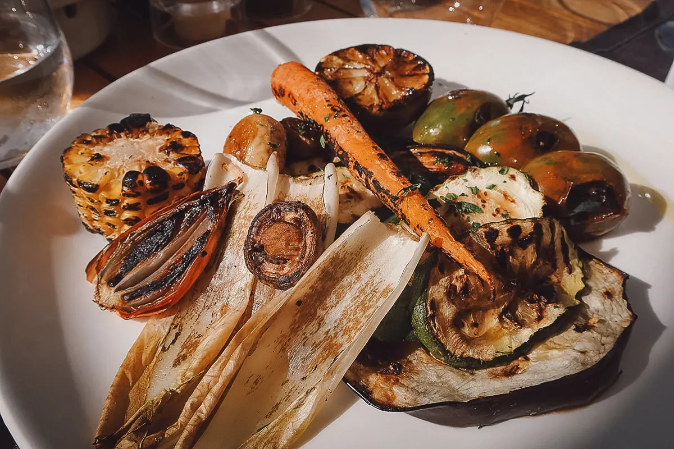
Q: What distance separates the grilled zucchini slice at (515, 301) from the camera? In m, please. Just the number.
A: 0.260
Q: What distance separates the grilled eggplant slice at (513, 381) from the camera? In m, please. Just the number.
A: 0.241
Q: What distance separates the grilled carrot from the camera? In m, please. Just the number.
A: 0.300
Q: What distance separates the point at (7, 141) from the camera? In m, please. Just the number.
A: 0.345
Q: What distance separates the grilled red onion half at (160, 255) from the camera? In m, please. Just the number.
A: 0.264
Q: What distance separates the point at (3, 29) from the camera? In m, please. Just the number.
A: 0.349
